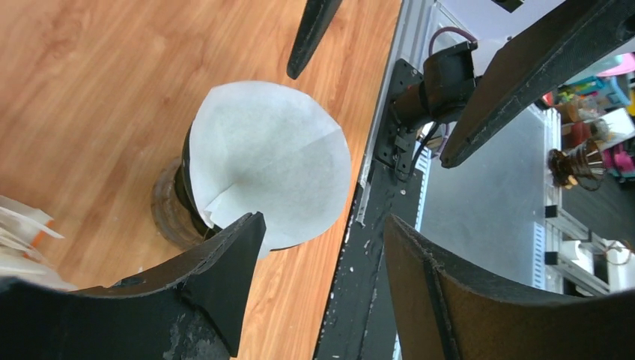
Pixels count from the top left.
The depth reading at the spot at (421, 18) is 62.5 cm.
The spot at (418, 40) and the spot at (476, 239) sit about 38.4 cm from each other.
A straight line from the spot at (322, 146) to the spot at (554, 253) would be 71.2 cm long.
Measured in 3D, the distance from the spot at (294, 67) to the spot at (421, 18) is 58.7 cm.
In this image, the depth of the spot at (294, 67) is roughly 14.4 cm.
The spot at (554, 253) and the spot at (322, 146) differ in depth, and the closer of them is the spot at (322, 146).
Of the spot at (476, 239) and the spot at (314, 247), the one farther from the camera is the spot at (476, 239).
